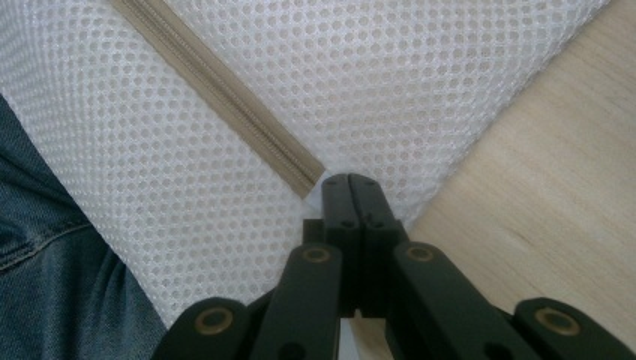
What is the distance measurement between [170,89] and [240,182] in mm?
44

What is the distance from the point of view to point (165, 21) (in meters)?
0.12

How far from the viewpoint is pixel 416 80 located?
0.11 meters

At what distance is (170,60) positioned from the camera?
121mm

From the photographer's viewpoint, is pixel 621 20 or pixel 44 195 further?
pixel 44 195

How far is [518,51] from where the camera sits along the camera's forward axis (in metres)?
0.10

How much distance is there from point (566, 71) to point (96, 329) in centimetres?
24.9

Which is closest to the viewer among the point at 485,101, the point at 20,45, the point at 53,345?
the point at 485,101

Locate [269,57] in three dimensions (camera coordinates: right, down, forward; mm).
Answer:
(-17, -43, 115)

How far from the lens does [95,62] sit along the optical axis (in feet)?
0.40

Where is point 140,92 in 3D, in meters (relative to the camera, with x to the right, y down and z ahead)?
(-0.065, -0.032, 0.119)

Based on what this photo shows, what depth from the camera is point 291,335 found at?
1.90 inches

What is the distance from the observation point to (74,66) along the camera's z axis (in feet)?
0.40

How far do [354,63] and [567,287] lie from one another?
9.8 centimetres

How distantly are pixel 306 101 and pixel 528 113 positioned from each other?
0.07 metres

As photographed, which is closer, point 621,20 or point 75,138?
point 621,20

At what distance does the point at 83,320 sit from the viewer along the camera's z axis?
7.49 inches

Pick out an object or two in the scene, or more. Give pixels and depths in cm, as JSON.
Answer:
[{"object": "beige zipper", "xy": [218, 84], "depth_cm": 11.9}]
